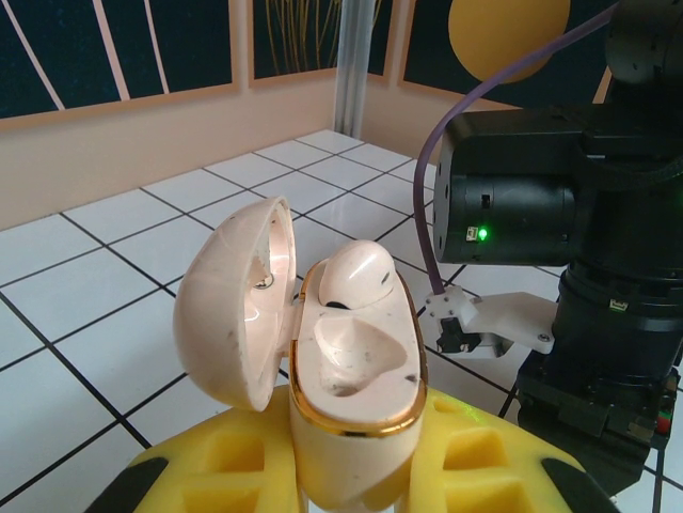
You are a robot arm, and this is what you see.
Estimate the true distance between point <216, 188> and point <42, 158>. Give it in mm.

195 millimeters

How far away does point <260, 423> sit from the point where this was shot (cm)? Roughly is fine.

7 centimeters

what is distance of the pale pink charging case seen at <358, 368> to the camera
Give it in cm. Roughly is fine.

7 centimeters

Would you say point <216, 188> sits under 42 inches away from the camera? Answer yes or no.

yes

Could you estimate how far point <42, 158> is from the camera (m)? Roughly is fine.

0.45 meters

